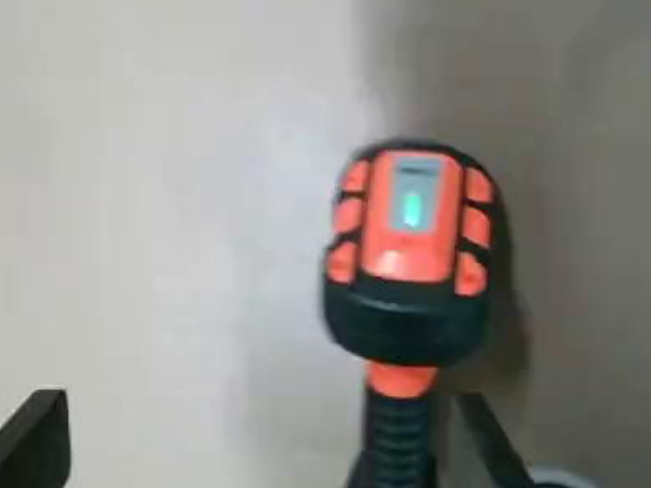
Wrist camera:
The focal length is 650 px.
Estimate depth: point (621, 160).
I'd estimate 30.1 cm.

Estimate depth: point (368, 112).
I'd estimate 31.2 cm.

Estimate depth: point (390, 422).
I'd estimate 28.3 cm.

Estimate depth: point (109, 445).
I'd estimate 41.3 cm.

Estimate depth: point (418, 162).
I'd estimate 26.7 cm.

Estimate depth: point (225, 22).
I'd estimate 30.7 cm.

